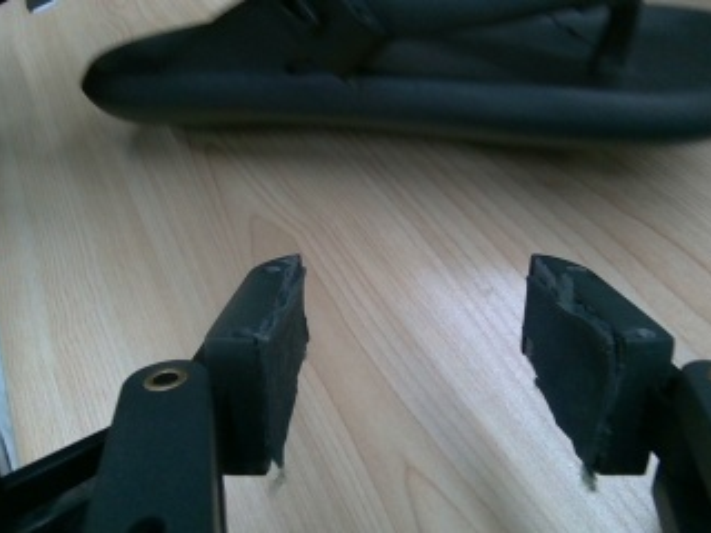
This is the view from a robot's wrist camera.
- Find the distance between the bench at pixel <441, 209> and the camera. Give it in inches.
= 8.0
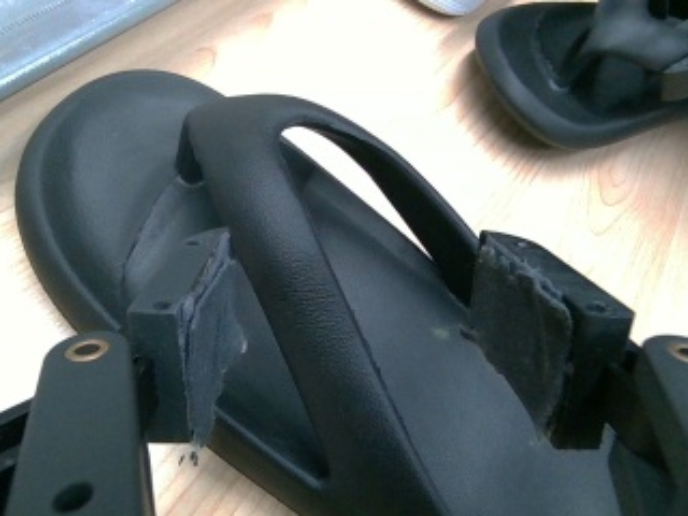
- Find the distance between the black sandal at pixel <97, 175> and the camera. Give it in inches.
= 6.6
